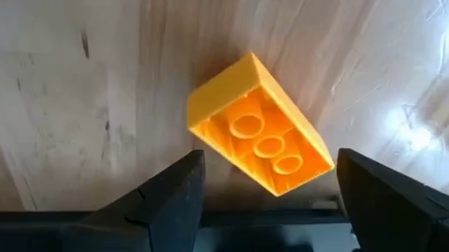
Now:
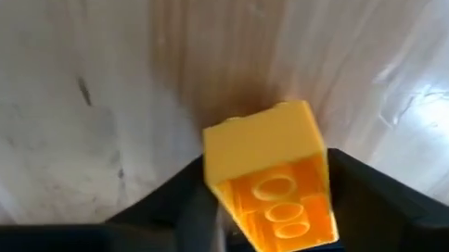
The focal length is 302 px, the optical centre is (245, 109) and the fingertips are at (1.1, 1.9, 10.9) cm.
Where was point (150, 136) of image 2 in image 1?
[134, 90]
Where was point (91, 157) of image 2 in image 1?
[83, 107]
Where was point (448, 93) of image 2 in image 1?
[372, 70]
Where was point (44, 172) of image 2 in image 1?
[42, 120]
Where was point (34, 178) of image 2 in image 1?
[34, 125]
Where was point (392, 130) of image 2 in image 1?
[332, 100]
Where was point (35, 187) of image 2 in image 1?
[33, 135]
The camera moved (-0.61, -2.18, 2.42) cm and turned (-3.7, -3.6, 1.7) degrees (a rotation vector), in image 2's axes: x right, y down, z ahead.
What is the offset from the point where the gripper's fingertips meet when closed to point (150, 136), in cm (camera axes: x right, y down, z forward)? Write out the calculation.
Match in image 1: (134, 90)
Lens distortion: small
Corrected for the turn = (134, 90) rotated by (3.7, 3.6, -1.7) degrees = (154, 74)
Disparity in y = 74 - 136 = -62 px
Pixels from centre = 74 - 109 = -35 px
Depth = (focal length * move down - pixels from centre * move ahead) / disparity = (302 * (-2.18) - (-35) * 2.42) / (-62) = (-658.36 - (-84.7)) / (-62) = -573.66 / (-62) = 9.3 cm
Right of the camera = (x - centre x) * depth / focal length = (150 - 245) * 9.3 / 302 = -2.9 cm
Down from the camera = (y - centre y) * depth / focal length = (136 - 109) * 9.3 / 302 = 0.8 cm
Offset = (right, down, depth) - fingertips = (-2.9, 0.8, 9.3) - (1.1, 1.9, 10.9) = (-4.0, -1.1, -1.6) cm
Between the fingers? maybe
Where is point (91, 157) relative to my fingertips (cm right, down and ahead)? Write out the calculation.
Match in image 1: (83, 107)
Lens distortion: small
Corrected for the turn = (83, 107) rotated by (3.7, 3.6, -1.7) degrees = (106, 92)
Disparity in y = 92 - 157 = -65 px
Pixels from centre = 92 - 109 = -17 px
Depth = (focal length * move down - pixels from centre * move ahead) / disparity = (302 * (-2.18) - (-17) * 2.42) / (-65) = (-658.36 - (-41.14)) / (-65) = -617.22 / (-65) = 9.5 cm
Right of the camera = (x - centre x) * depth / focal length = (91 - 245) * 9.5 / 302 = -4.8 cm
Down from the camera = (y - centre y) * depth / focal length = (157 - 109) * 9.5 / 302 = 1.5 cm
Offset = (right, down, depth) - fingertips = (-4.8, 1.5, 9.5) - (1.1, 1.9, 10.9) = (-5.9, -0.4, -1.4) cm
Between the fingers? no
